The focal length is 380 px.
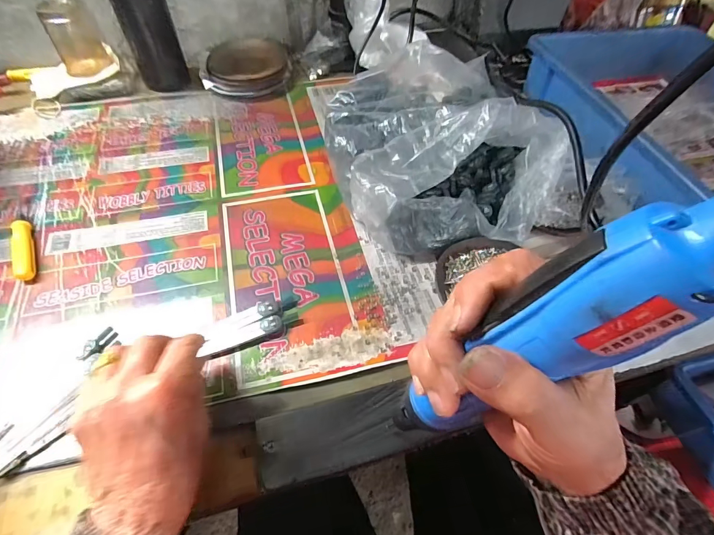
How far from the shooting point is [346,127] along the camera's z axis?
0.466 metres

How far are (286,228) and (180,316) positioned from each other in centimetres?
13.8

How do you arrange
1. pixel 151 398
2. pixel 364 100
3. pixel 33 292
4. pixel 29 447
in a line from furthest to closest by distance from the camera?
pixel 364 100 > pixel 33 292 > pixel 29 447 > pixel 151 398

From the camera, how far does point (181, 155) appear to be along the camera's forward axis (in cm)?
47.3

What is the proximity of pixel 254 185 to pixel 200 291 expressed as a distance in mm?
150

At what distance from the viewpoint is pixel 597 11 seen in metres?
0.625

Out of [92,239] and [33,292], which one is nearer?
[33,292]

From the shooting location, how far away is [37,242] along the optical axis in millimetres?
378

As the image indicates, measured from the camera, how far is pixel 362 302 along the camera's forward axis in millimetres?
360

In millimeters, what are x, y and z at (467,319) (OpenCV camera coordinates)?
(45, 21, 154)

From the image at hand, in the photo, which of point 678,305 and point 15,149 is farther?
point 15,149

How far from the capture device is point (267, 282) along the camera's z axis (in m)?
0.368

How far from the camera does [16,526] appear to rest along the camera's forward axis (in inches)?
9.76

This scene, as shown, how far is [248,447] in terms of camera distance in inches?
11.07

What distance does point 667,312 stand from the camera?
102 millimetres

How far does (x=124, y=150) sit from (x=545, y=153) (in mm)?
491

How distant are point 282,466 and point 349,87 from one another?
0.431m

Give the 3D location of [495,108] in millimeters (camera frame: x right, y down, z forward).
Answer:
(145, -167, 395)

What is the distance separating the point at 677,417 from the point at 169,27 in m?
0.806

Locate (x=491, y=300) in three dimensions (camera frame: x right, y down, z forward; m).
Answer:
(0.055, 0.014, 0.154)

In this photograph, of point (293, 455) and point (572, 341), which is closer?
point (572, 341)

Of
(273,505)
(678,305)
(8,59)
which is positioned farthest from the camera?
(8,59)

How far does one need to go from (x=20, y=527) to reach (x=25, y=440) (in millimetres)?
54
